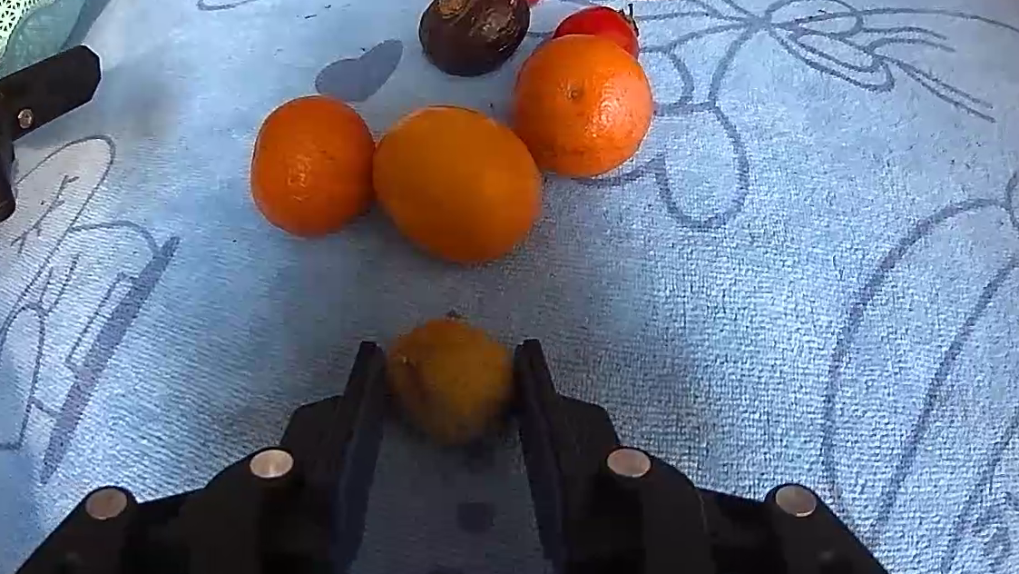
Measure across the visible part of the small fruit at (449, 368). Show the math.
Real size ~ 2.7 cm
Edge pixels: (449, 317), (449, 444)
Apparent size = 444 - 317 = 127 px
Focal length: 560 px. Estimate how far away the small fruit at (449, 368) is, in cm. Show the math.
Distance from the camera = focal length * real size / apparent size = 560 * 2.7 / 127 = 11.9 cm
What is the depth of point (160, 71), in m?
0.233
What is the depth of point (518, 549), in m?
0.100
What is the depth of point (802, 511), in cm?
6.1
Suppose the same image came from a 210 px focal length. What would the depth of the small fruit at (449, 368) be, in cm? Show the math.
Distance from the camera = focal length * real size / apparent size = 210 * 2.7 / 127 = 4.5 cm
